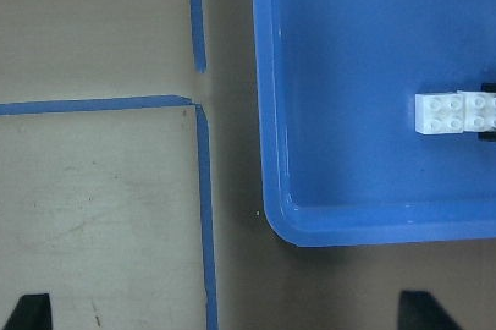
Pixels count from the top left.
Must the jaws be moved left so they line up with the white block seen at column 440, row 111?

no

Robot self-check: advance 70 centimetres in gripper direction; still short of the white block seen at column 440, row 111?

no

